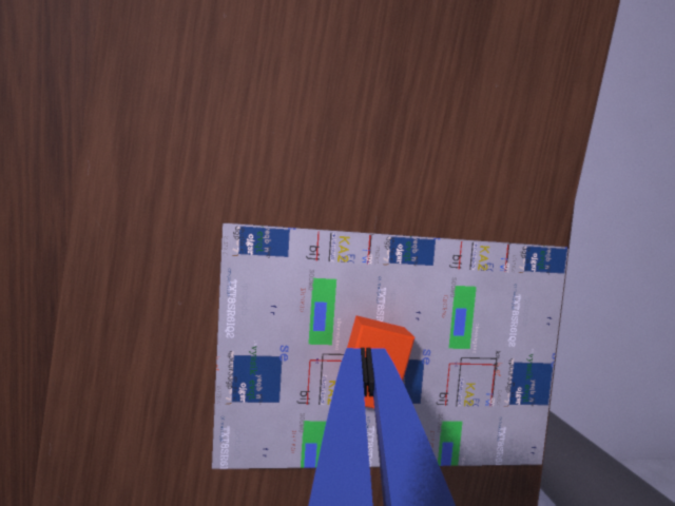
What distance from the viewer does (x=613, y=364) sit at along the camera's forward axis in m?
1.133

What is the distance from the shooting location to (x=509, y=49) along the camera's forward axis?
0.254 metres

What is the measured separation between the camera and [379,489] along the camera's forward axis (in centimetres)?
27.1

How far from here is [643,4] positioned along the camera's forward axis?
1040 millimetres

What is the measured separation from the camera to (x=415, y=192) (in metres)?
0.255

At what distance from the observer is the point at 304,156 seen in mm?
243

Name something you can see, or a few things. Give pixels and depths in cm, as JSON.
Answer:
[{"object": "book", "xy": [402, 281], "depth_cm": 22.3}]

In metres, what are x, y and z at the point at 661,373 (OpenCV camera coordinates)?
(1.169, 0.435, 1.158)

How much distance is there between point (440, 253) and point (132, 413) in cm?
25.9

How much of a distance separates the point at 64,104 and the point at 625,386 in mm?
1635

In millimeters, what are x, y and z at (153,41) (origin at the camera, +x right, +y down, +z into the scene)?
(-129, -149, 226)

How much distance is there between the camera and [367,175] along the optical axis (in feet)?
0.818

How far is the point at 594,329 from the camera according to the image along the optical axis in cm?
111.4

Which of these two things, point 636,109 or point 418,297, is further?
point 636,109

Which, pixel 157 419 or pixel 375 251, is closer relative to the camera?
pixel 375 251

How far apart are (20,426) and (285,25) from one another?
353 mm

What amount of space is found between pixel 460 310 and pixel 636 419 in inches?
57.98
